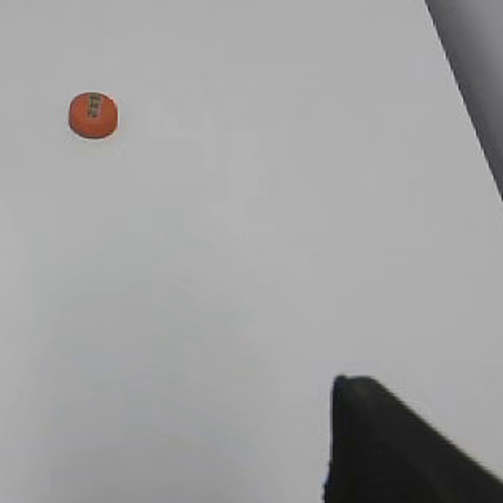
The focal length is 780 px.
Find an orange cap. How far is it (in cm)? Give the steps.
Position in the image: (94, 110)
Edges: (69, 115), (116, 115)
Span in pixels = 116 - 69 = 47 px
Actual span: about 2.8 cm
Distance from the camera = focal length * actual span / span in pixels = 780 * 2.8 / 47 = 46.5 cm
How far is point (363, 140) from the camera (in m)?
0.481
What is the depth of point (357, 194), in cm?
45.3
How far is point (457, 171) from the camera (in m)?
0.474
